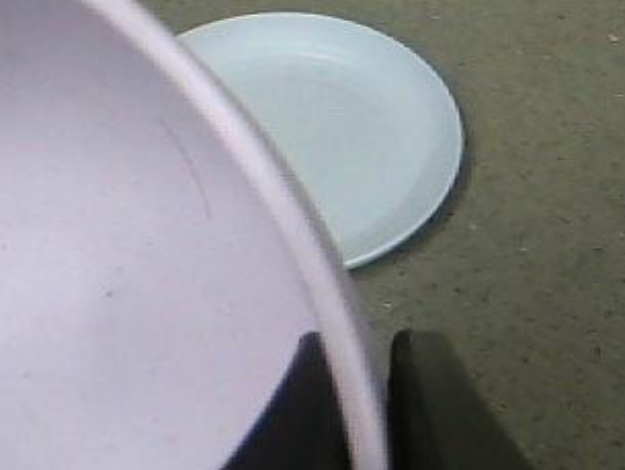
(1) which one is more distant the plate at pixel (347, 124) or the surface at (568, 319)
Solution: the plate at pixel (347, 124)
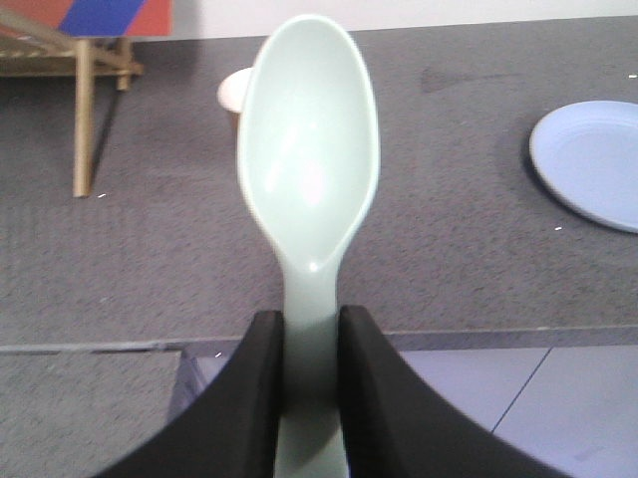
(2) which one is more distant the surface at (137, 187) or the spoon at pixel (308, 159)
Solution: the surface at (137, 187)
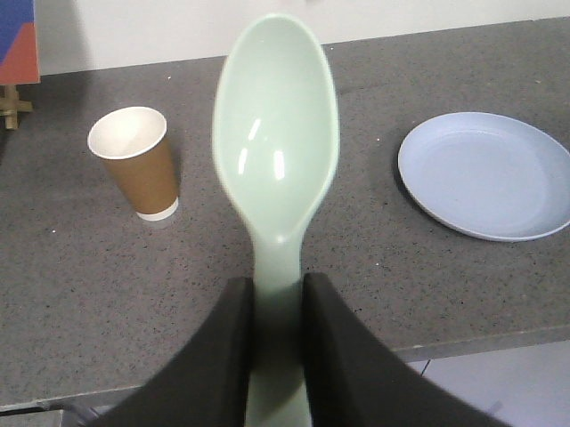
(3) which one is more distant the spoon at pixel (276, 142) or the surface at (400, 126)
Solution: the surface at (400, 126)
